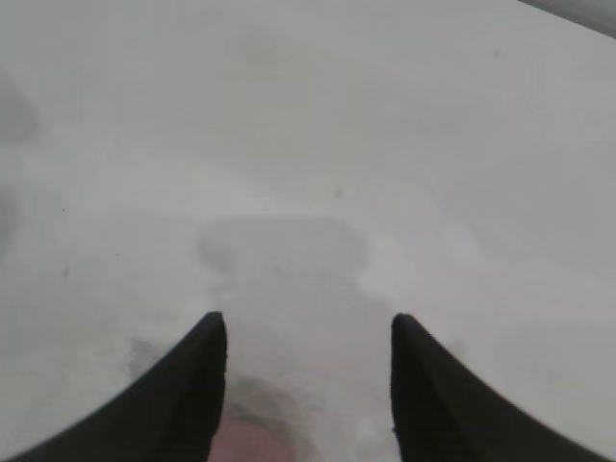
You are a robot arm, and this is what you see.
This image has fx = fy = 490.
<question>So how far away from us is the spot at (x=356, y=104) in this picture?</question>
<answer>Depth: 25.4 centimeters.</answer>
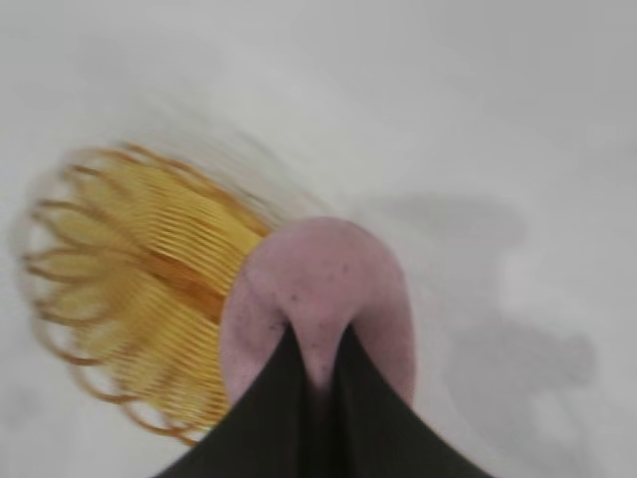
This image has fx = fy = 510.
<question>So how far away from us is the spot at (x=555, y=366) in this picture?</question>
<answer>Depth: 23.3 centimeters.</answer>
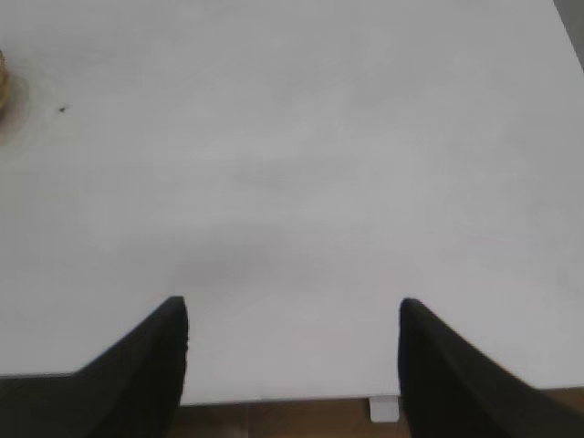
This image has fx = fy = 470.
<question>So how far away from us is the spot at (x=36, y=116) in this picture?</question>
<answer>Depth: 39.1 centimeters.</answer>
